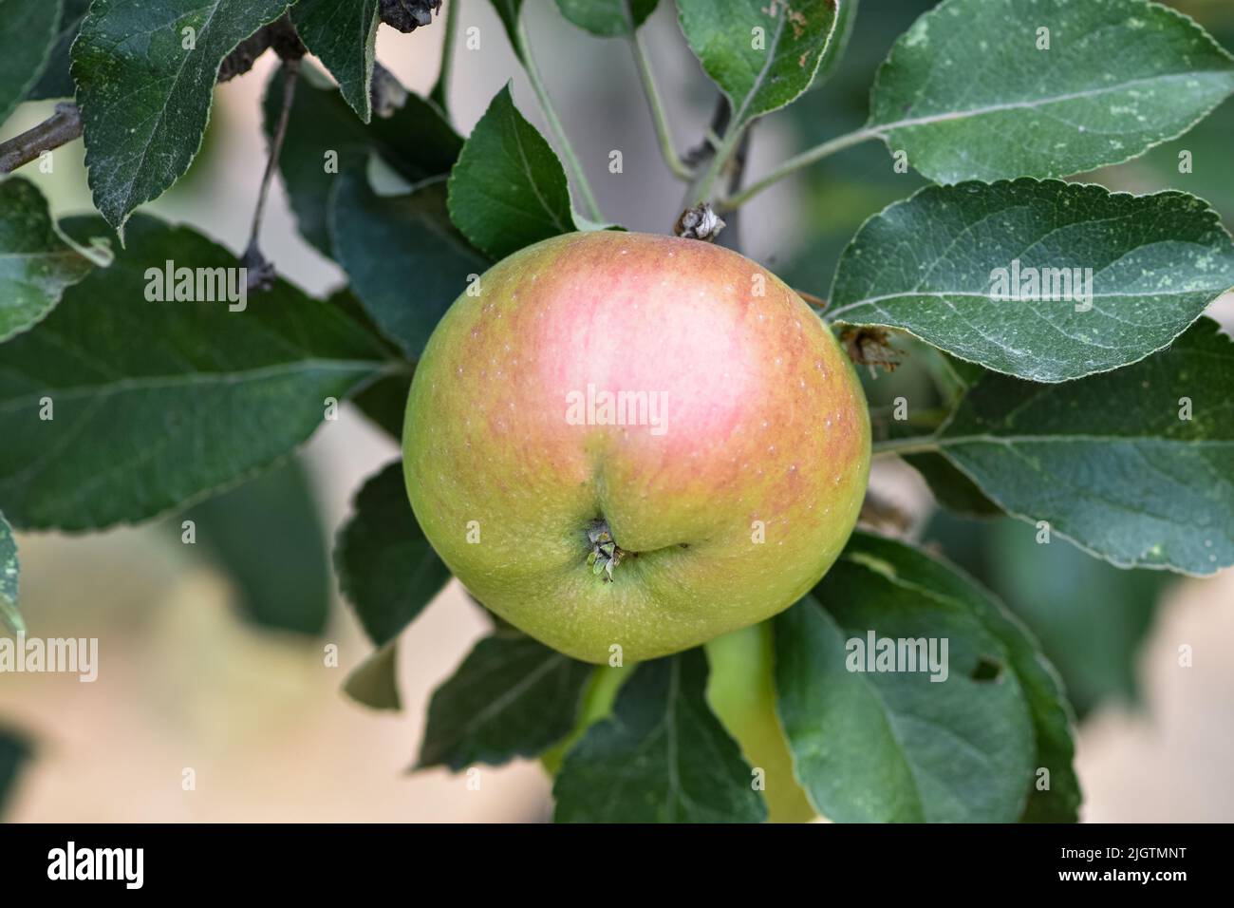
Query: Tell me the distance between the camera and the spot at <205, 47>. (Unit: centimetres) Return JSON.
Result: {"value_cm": 27.7}
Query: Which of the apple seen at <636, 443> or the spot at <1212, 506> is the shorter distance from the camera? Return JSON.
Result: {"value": "apple seen at <636, 443>"}
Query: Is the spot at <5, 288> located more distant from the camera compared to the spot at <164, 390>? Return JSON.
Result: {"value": false}
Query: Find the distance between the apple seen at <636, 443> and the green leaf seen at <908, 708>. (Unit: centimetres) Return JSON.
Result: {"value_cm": 9.7}
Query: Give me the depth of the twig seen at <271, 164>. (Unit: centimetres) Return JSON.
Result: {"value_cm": 32.5}
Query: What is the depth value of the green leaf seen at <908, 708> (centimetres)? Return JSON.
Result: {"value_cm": 33.7}
